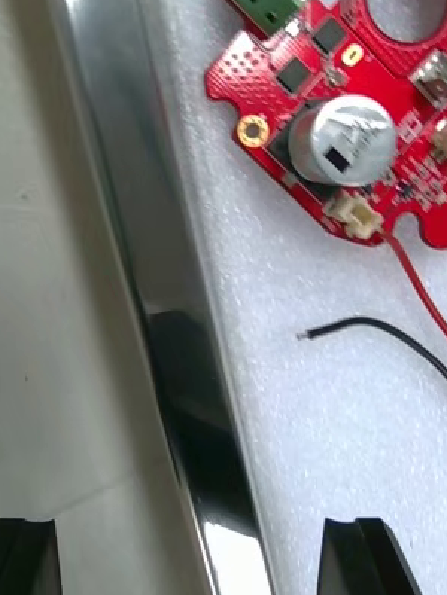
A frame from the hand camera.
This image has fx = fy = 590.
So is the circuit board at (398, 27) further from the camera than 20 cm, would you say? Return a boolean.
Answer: false
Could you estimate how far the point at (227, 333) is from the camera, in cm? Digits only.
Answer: 13.4
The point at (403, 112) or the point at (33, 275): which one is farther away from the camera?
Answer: point at (403, 112)
